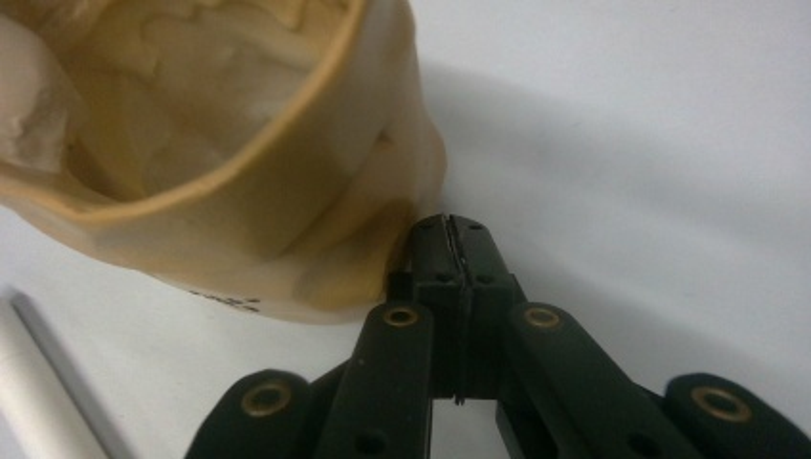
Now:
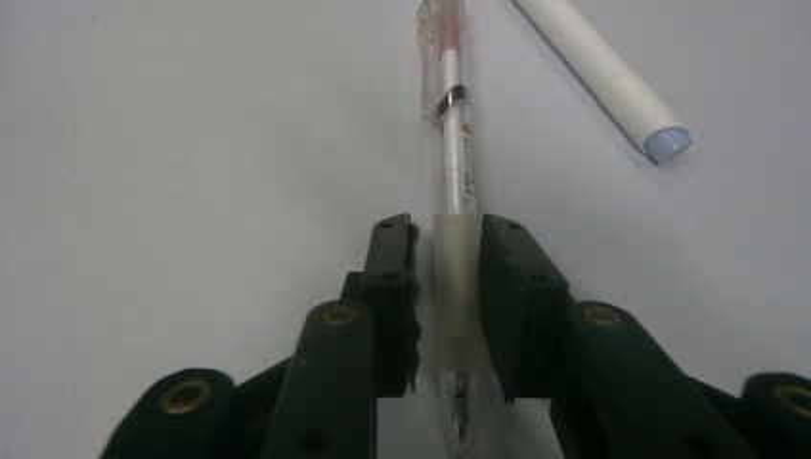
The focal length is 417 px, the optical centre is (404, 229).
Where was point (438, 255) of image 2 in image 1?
moved
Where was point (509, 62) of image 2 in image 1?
out of view
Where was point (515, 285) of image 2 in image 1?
on the gripper
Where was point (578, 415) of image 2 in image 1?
on the gripper
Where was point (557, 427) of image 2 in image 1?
on the gripper
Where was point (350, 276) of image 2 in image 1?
on the gripper
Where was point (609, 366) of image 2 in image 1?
on the gripper
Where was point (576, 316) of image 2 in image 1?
on the gripper
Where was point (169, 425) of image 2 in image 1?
on the gripper
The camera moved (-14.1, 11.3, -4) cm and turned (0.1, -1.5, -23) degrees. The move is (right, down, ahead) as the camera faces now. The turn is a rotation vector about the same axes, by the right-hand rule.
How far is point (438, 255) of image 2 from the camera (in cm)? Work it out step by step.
In image 1: it moved, so can't triangulate
Estimated depth: about 9.3 cm
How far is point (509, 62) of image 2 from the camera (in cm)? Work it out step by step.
In image 1: out of view, so can't triangulate
Estimated depth: about 14.2 cm
